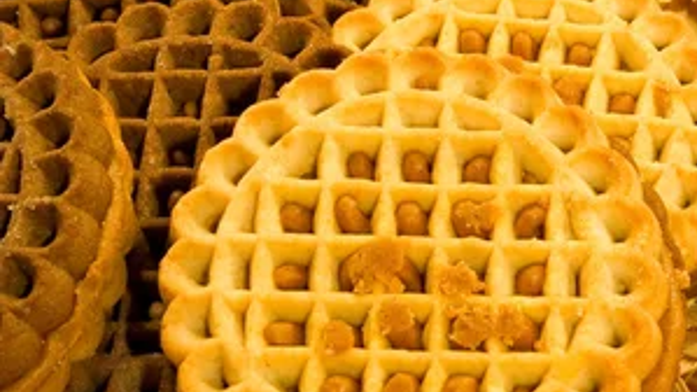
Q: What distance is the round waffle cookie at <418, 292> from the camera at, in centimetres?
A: 31.0 cm
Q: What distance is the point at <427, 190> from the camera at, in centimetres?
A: 31.8 cm
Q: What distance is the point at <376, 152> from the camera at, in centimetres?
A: 32.6 cm
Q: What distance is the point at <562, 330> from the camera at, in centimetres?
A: 30.5 cm
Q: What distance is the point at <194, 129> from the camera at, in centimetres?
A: 33.2 cm
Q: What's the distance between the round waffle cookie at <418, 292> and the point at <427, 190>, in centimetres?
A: 1.5 cm
